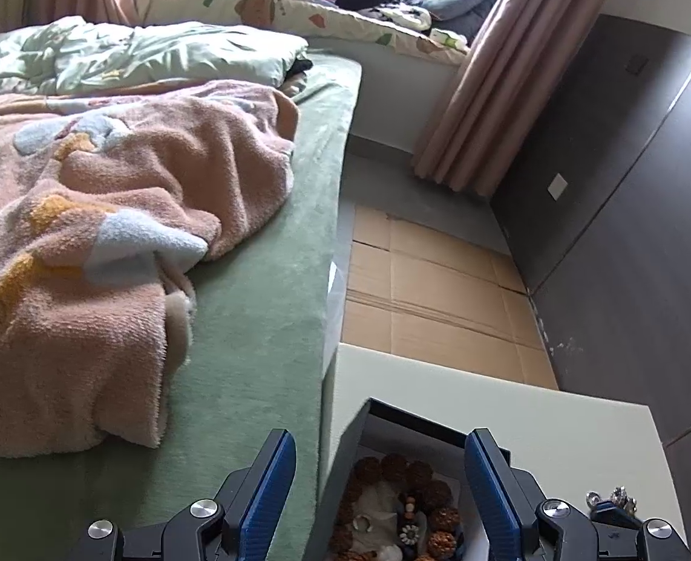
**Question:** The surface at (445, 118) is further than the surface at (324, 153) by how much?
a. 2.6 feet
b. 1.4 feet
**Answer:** a

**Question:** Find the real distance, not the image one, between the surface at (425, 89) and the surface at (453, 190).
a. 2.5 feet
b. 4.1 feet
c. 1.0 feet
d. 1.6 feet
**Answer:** d

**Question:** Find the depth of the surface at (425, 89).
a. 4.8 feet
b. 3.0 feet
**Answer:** a

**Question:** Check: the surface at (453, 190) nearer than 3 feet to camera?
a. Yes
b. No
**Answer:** b

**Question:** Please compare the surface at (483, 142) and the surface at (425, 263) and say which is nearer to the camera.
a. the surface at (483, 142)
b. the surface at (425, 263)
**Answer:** b

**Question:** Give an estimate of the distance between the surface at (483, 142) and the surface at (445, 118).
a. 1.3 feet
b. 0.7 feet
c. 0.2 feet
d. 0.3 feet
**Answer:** b

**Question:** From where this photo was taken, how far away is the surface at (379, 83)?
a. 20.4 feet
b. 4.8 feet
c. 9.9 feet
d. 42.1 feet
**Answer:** b

